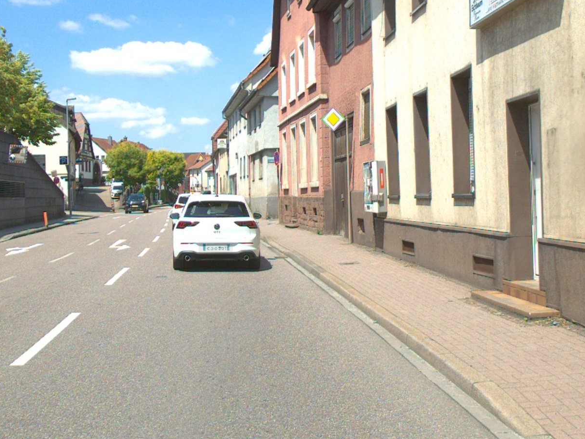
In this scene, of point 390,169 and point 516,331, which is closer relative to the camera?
point 516,331

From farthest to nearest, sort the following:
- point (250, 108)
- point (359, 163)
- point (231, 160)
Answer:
point (231, 160)
point (250, 108)
point (359, 163)

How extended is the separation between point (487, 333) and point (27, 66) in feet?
167

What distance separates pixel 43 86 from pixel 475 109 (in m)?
48.2

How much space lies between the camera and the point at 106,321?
947cm

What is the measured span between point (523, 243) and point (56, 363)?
5537mm

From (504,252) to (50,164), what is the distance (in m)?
64.9

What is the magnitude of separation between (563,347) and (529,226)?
276 centimetres

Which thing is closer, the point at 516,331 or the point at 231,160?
the point at 516,331

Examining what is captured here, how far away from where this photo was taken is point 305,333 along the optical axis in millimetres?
8594

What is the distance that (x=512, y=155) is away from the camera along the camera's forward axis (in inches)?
370

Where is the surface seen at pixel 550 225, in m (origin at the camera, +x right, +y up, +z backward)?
(2.75, -0.05, -8.38)

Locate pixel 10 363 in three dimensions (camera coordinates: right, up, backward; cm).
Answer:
(-256, -125, -711)

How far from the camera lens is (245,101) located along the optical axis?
158 feet

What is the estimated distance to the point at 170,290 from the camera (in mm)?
12450

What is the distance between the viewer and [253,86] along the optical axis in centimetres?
4503

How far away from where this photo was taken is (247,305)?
10624 mm

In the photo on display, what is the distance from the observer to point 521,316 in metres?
8.38

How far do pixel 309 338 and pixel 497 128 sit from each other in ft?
11.9

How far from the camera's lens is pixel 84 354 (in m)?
7.47

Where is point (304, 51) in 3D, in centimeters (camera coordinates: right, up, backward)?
(42, 560, -2713)

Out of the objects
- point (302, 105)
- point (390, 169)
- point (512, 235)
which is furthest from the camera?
point (302, 105)

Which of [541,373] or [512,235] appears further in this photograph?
[512,235]
